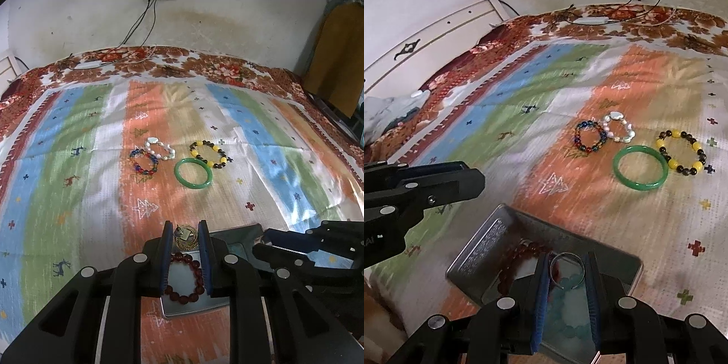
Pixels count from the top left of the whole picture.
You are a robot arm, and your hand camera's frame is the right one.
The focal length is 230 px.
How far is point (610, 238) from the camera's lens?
228 millimetres

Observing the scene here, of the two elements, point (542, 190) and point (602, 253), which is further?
point (542, 190)

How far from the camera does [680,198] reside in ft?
0.774

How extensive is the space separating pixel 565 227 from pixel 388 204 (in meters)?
0.198

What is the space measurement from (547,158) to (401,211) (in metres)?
0.262

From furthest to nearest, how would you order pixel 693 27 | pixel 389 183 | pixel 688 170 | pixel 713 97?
pixel 693 27, pixel 713 97, pixel 688 170, pixel 389 183

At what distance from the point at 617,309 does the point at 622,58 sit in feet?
1.952

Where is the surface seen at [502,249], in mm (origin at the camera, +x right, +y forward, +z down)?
(-46, 229, 70)

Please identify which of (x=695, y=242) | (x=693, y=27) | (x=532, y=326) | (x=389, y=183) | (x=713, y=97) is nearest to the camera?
(x=532, y=326)

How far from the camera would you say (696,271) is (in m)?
0.178

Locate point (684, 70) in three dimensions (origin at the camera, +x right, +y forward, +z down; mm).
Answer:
(319, 427, -281)

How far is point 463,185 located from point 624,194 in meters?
0.194

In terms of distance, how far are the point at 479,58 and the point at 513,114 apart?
531 mm

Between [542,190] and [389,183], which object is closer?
[389,183]

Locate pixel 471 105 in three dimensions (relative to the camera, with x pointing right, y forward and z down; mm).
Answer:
(-187, 533, -192)

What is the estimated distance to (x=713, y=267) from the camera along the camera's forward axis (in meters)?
0.171

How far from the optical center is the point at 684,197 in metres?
0.235

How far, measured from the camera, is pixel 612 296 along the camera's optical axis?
0.077 metres

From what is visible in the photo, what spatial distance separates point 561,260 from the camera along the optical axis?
22.5 cm

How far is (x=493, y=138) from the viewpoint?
15.99 inches

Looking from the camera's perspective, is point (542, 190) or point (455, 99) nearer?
point (542, 190)

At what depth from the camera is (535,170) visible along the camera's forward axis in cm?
32.2

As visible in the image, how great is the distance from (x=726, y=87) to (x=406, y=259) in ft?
2.231
